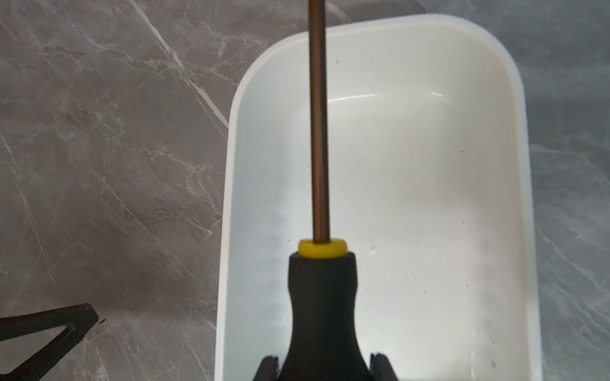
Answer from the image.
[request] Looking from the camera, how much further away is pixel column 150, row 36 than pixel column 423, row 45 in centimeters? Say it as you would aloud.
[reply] Fourteen centimetres
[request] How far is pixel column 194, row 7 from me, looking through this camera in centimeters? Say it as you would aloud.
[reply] Thirty-one centimetres
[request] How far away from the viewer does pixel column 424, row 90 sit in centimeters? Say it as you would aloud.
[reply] Twenty-two centimetres
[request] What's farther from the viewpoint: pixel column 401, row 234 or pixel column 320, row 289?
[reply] Pixel column 401, row 234
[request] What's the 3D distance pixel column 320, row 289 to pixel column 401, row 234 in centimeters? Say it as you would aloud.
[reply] Fifteen centimetres
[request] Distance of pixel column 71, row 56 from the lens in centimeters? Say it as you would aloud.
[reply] Thirty-six centimetres
